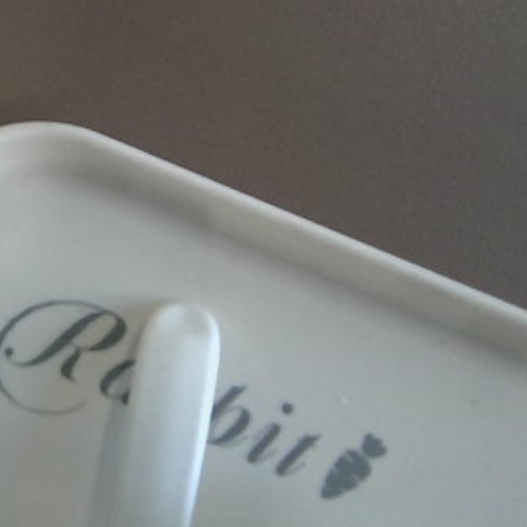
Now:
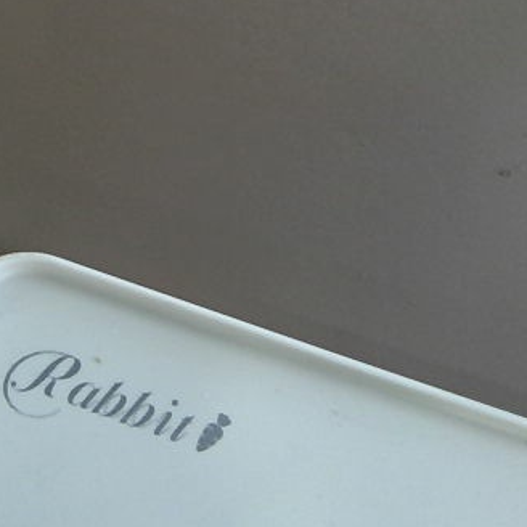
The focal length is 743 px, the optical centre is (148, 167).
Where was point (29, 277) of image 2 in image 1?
[51, 169]
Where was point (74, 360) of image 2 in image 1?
[116, 320]
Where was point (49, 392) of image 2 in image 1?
[68, 372]
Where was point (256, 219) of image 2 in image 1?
[451, 99]
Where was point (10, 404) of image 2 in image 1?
[1, 386]
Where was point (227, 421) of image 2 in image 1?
[379, 449]
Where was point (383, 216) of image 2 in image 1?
out of view
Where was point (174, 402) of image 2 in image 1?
[286, 408]
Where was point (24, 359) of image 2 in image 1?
[31, 311]
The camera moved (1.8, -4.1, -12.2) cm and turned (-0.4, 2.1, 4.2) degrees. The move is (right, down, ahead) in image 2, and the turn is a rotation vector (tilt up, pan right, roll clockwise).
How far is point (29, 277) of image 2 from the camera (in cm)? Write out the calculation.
Same point in image 1: (51, 169)
Lens distortion: small
With the camera's turn undone = (51, 169) rotated by (0.4, -2.1, -4.2) degrees = (23, 172)
Parallax in y = 172 - 277 = -105 px
Pixels from centre = 172 - 167 = 5 px
Depth = (focal length × move down - pixels from centre × move ahead) / parallax = (743 × (-4.1) - 5 × (-12.2)) / (-105) = (-3046.3 - (-61)) / (-105) = -2985.3 / (-105) = 28.4 cm
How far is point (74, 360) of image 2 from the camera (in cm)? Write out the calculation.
Same point in image 1: (116, 320)
Lens distortion: small
With the camera's turn undone = (116, 320) rotated by (0.4, -2.1, -4.2) degrees = (100, 318)
Parallax in y = 318 - 360 = -42 px
Pixels from centre = 318 - 167 = 151 px
Depth = (focal length × move down - pixels from centre × move ahead) / parallax = (743 × (-4.1) - 151 × (-12.2)) / (-42) = (-3046.3 - (-1842.2)) / (-42) = -1204.1 / (-42) = 28.7 cm
